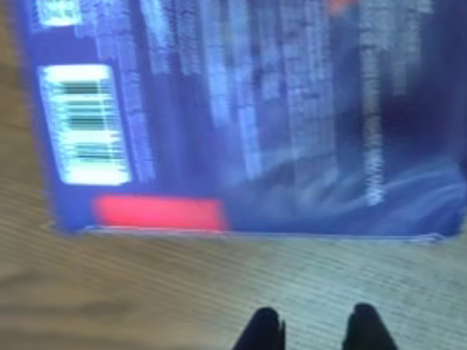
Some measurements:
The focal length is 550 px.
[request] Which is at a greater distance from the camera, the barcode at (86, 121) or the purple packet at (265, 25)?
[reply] The barcode
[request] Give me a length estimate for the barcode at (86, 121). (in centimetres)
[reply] 3.2 cm
